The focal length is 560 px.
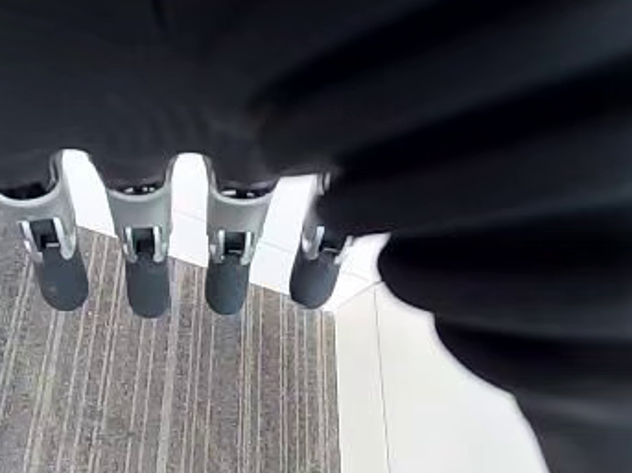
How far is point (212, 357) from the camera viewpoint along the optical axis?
0.75m

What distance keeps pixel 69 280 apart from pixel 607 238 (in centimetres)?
12.6

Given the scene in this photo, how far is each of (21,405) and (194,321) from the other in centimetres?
26.2

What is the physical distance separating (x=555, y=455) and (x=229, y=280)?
4.19 inches

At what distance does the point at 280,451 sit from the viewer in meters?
0.74

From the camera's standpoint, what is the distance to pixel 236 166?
0.313 feet

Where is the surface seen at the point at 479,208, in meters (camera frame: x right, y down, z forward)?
(0.019, -0.003, 0.070)

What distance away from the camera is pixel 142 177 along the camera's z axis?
115 millimetres

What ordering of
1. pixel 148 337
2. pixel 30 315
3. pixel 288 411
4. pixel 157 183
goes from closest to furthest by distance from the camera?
pixel 157 183
pixel 30 315
pixel 148 337
pixel 288 411

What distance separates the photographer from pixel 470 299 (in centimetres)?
7.9

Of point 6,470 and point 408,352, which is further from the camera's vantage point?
point 408,352

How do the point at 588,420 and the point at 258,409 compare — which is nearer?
the point at 588,420

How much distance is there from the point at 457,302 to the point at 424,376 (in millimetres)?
669

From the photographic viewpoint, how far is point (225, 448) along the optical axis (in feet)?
2.27

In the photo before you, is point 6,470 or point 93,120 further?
point 6,470

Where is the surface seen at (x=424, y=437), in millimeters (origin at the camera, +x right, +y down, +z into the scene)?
(131, 247, 681)

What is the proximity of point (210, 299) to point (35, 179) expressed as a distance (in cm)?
8.8

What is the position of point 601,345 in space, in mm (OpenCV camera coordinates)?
(34, 14, 73)

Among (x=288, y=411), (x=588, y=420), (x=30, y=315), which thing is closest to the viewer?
(x=588, y=420)

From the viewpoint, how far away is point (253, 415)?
74.0 centimetres

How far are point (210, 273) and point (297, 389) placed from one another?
67.1cm

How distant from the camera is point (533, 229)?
0.07m

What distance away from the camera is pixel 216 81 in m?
0.07
